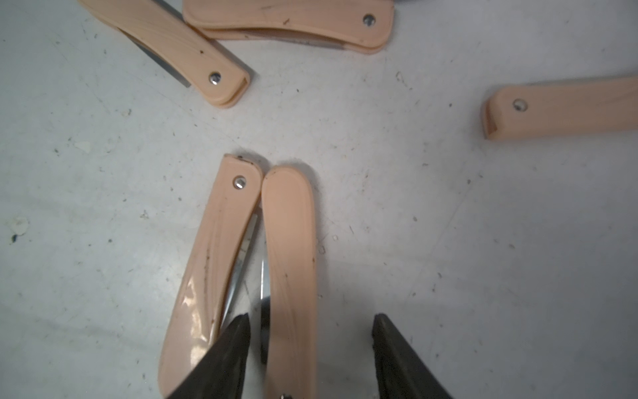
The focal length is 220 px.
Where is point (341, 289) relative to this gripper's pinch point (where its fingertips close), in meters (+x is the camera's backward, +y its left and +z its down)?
(-0.002, -0.013, -0.014)

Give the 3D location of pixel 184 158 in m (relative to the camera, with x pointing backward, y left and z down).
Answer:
(-0.107, 0.061, -0.018)

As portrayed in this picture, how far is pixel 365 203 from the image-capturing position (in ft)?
0.329

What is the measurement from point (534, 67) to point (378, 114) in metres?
0.075

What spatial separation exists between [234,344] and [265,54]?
11.9 cm

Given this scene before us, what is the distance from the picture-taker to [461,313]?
9.4cm

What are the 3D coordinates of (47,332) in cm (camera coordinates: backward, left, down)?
(-10.2, 12.0, 5.7)

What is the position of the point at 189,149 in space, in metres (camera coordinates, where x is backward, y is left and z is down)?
(-0.107, 0.058, -0.022)

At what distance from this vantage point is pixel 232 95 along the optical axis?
0.339ft

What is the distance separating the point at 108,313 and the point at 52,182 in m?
0.066

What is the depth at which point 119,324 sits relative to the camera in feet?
0.328

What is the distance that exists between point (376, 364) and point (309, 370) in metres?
0.027

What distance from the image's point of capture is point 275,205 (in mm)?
94

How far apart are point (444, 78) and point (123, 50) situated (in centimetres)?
16.1

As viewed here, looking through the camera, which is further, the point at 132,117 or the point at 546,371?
the point at 132,117

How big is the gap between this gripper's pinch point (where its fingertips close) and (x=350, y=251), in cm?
3.4

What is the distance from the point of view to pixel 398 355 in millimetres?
71

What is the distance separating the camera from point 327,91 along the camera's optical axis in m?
0.107

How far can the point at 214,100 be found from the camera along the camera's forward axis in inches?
4.05

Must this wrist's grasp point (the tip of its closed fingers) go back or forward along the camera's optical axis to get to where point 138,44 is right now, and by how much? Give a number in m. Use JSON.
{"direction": "forward", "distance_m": 0.020}

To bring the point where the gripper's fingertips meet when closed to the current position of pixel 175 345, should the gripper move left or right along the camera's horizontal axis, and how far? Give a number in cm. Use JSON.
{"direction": "left", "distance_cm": 5.6}

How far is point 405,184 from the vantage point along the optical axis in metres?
0.101
